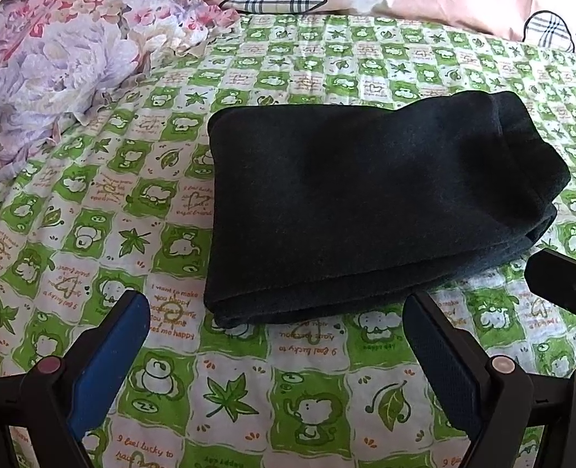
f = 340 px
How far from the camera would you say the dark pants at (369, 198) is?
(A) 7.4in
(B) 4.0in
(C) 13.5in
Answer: (A) 7.4in
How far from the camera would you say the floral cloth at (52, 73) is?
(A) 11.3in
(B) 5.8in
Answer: (A) 11.3in
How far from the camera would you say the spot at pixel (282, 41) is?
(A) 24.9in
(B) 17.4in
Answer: (B) 17.4in
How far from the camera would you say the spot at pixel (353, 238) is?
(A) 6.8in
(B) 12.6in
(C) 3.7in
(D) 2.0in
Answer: (A) 6.8in
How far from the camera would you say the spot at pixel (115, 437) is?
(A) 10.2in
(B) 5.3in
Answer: (B) 5.3in
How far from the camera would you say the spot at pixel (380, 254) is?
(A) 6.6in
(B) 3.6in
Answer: (A) 6.6in
